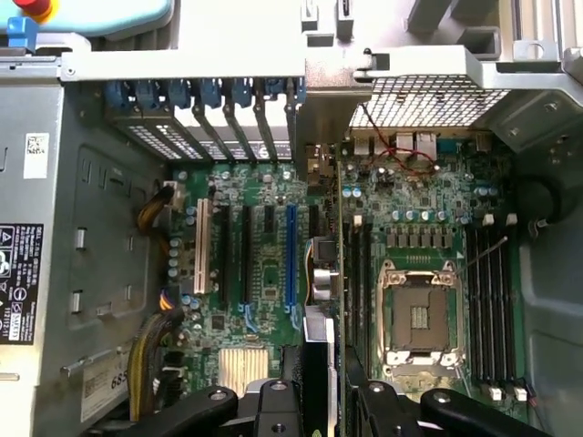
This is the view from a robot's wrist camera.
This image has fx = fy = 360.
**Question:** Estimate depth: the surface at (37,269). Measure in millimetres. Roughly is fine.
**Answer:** 191

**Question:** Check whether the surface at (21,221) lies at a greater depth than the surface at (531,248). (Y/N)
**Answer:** N

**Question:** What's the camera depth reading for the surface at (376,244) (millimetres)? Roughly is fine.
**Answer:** 331

